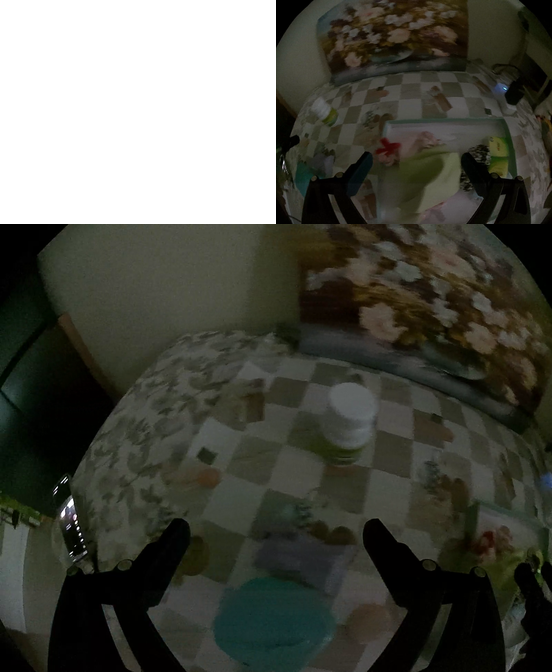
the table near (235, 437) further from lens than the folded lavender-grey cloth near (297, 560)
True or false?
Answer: True.
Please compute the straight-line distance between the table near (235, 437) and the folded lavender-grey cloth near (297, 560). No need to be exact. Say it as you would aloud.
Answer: Nineteen centimetres.
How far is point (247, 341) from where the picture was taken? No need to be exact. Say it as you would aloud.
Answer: Forty-five centimetres.
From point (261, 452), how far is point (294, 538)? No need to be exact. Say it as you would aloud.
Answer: Thirteen centimetres.
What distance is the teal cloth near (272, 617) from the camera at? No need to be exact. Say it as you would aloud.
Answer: Thirteen centimetres.
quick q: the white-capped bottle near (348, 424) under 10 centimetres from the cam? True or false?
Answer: False.
